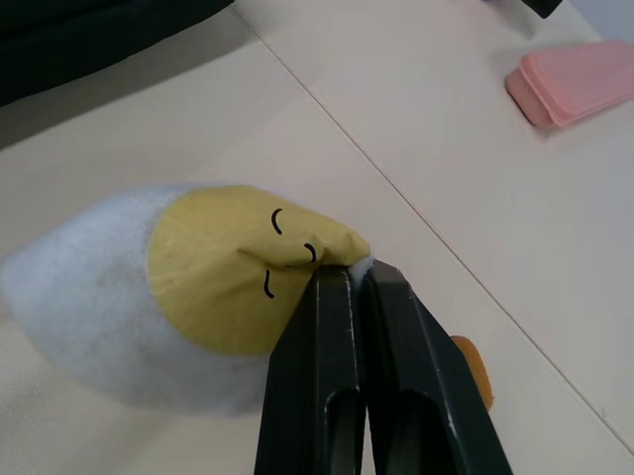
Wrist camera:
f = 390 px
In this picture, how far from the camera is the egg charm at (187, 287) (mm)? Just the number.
81

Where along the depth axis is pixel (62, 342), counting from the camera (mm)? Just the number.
80

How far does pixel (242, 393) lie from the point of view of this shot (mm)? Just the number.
89

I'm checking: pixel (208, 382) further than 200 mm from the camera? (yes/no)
No.

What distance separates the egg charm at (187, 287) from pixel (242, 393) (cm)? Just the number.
2.8

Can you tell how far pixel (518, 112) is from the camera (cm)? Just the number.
27.8

